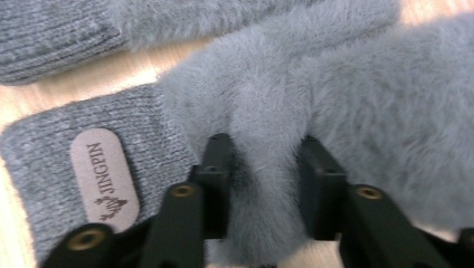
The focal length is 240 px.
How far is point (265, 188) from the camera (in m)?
0.09
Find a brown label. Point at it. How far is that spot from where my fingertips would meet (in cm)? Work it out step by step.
Where the fingertips would meet: pixel (256, 148), depth: about 11.2 cm
Brown label: pixel (103, 176), depth: about 11.8 cm
Forward = object depth - fingertip depth = 11.8 - 11.2 = 0.6 cm
Right of the fingertips: about -7.4 cm
Down from the fingertips: about 1.5 cm
Distance = sqrt(forward^2 + right^2 + down^2) = sqrt(0.6^2 + (-7.4)^2 + 1.5^2) = 7.6 cm
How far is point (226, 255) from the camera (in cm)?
9.1
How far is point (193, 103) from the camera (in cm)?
9.4
